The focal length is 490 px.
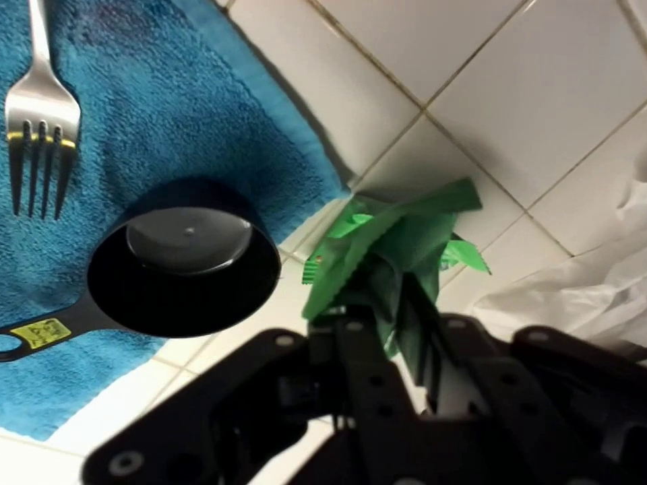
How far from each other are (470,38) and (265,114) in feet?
0.352

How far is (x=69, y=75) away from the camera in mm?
205

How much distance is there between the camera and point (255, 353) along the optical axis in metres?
0.113

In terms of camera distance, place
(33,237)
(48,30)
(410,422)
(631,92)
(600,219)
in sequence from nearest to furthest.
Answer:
(410,422), (48,30), (33,237), (631,92), (600,219)

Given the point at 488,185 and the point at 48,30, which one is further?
the point at 488,185

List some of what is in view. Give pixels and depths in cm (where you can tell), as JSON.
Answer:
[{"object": "held packet", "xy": [408, 236]}, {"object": "fork", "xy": [40, 111], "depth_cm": 20.7}]

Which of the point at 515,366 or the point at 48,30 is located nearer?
the point at 515,366

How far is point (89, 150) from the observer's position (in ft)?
0.739

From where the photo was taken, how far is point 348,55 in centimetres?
23.6

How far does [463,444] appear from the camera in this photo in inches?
3.58

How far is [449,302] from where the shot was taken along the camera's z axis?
0.358 meters

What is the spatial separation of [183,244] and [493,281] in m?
0.214

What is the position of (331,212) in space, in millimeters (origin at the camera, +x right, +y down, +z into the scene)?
(5, -17, 285)

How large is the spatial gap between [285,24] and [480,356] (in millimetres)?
173

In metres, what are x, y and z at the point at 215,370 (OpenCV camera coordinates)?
(-0.024, 0.028, 0.107)

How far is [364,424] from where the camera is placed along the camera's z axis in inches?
3.36

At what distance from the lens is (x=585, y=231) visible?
0.344m

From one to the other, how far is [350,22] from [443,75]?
57 millimetres
